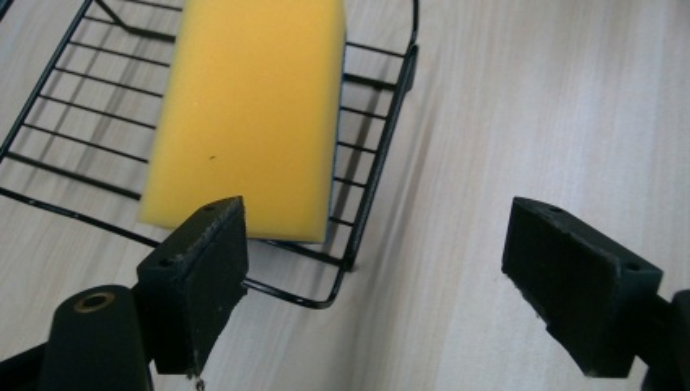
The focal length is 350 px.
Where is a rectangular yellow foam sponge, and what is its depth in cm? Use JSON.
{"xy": [244, 142], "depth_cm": 13.5}
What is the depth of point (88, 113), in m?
0.23
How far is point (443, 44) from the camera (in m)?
0.21
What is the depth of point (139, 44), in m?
0.24
